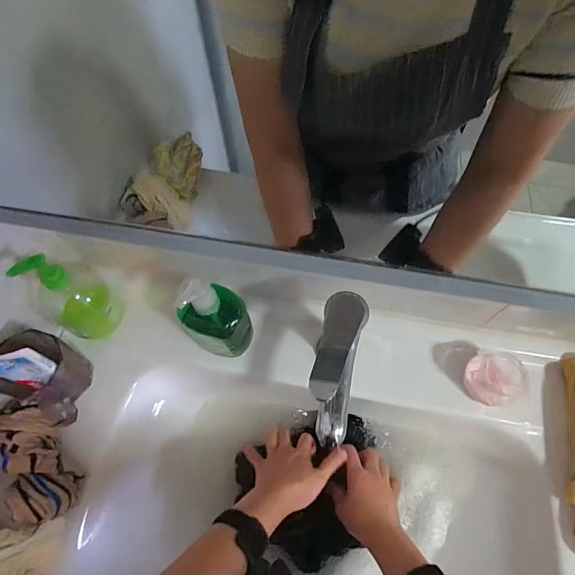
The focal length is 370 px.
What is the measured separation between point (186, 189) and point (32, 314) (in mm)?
294

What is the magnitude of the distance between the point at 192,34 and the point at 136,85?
0.251m

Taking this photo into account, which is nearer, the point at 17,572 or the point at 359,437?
the point at 17,572

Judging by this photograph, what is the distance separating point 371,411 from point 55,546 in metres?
0.440

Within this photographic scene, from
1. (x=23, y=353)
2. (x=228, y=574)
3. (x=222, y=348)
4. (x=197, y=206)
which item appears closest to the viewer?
(x=228, y=574)

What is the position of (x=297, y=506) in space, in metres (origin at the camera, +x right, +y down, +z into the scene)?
(0.012, 0.260, 0.434)

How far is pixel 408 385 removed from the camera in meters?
0.559

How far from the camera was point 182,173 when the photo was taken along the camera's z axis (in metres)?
0.612

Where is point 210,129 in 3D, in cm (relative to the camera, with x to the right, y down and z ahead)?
(-19.2, -39.3, 90.9)

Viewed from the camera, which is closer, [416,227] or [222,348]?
[222,348]

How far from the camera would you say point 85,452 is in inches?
18.80

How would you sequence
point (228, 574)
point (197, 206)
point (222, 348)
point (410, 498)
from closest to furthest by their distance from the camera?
1. point (228, 574)
2. point (222, 348)
3. point (410, 498)
4. point (197, 206)

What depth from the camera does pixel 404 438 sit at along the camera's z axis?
21.88 inches

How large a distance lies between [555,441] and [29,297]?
2.305 ft

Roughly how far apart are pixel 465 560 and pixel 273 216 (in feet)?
1.706

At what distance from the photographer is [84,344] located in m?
0.512

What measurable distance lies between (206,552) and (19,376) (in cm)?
27.3

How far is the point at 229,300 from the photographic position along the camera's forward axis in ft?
1.458

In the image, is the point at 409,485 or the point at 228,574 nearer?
the point at 228,574

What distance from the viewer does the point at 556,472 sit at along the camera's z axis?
44.7cm

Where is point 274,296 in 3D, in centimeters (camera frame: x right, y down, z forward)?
(-1.9, 1.3, 53.0)

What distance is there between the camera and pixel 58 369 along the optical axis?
16.54 inches

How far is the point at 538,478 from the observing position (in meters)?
0.457
